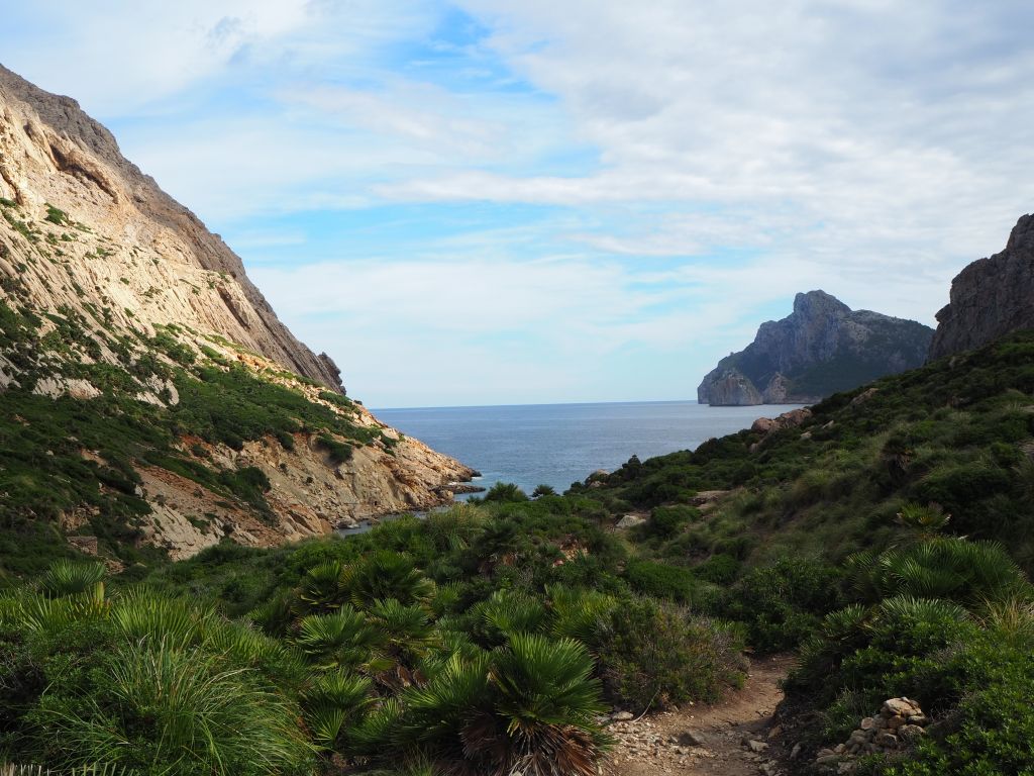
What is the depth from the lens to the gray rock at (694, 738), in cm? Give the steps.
Opposite edges: (678, 741), (707, 741)
Real span parallel to the image plane: about 32.5 cm
Apparent span = 707 - 678 = 29 px
Focal length: about 700 px
Depth = focal length * real span / apparent span = 700 * 32.5 / 29 = 784.5 cm
